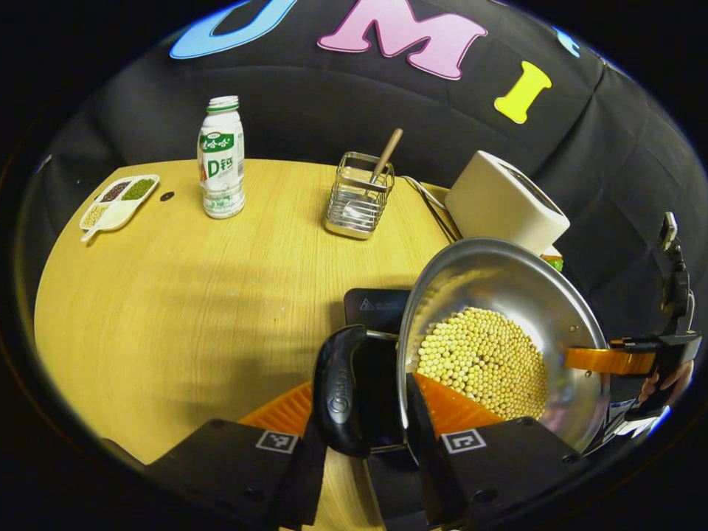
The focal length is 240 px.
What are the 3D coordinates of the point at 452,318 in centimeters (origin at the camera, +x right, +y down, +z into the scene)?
(10.2, 6.2, 22.4)

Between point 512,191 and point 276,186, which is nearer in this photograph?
point 512,191

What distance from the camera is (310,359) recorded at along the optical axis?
0.21 meters

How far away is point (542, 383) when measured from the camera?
0.597 ft

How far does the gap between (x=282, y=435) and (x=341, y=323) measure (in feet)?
0.58

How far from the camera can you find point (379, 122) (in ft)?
1.57

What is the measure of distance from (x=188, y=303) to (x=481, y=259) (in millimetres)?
317

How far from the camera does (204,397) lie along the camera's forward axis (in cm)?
15.6

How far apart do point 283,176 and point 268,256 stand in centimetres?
23.4

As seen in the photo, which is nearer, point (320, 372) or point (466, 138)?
point (320, 372)

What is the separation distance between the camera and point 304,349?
0.22 m

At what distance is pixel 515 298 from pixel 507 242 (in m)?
0.09

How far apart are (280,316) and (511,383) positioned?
262 millimetres

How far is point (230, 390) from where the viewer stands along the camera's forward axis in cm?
17.1

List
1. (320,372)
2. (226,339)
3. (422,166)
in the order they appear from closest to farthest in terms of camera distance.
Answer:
(320,372), (226,339), (422,166)

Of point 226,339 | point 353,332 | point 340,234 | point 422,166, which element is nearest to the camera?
point 353,332

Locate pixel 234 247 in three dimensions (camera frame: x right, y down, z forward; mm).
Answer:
(-158, -28, 284)

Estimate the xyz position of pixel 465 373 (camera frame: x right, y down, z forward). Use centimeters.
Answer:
(10.3, 11.4, 18.0)

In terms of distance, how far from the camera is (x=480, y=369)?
0.609 ft

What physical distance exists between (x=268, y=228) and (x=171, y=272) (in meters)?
0.15

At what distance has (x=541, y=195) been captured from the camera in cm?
30.0

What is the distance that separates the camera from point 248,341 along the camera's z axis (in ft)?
0.69

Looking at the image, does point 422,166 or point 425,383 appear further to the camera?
point 422,166
